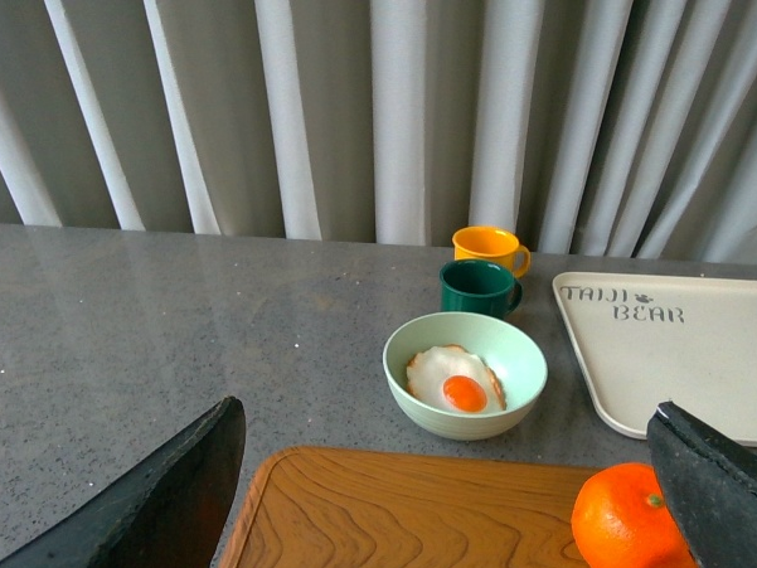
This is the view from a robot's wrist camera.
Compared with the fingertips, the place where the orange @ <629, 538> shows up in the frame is lower.
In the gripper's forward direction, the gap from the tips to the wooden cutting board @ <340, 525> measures 13.6 cm.
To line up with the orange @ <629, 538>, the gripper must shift right.
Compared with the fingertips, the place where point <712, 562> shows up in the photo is lower.
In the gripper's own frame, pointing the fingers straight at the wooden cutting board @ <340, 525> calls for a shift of 4.6 cm to the left and 21.7 cm down.
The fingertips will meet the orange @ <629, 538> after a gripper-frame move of 11.8 cm to the right, 17.5 cm down and 9.5 cm forward.
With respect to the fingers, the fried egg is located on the right.
